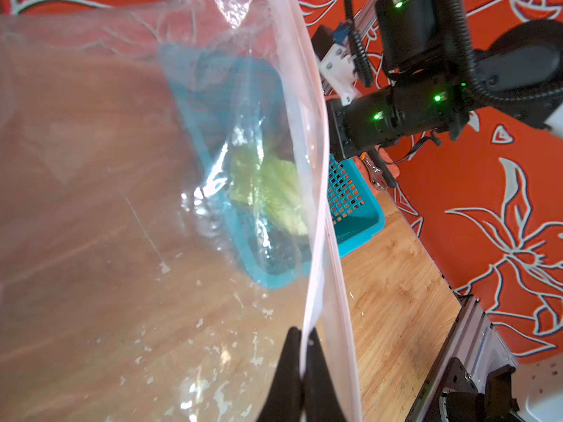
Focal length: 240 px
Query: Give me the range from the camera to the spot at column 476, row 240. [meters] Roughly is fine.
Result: 0.56 m
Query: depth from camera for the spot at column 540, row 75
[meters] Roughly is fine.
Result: 0.16 m
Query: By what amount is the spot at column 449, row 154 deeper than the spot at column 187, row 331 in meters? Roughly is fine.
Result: 0.27 m
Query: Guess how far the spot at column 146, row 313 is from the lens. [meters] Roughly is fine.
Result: 0.28 m
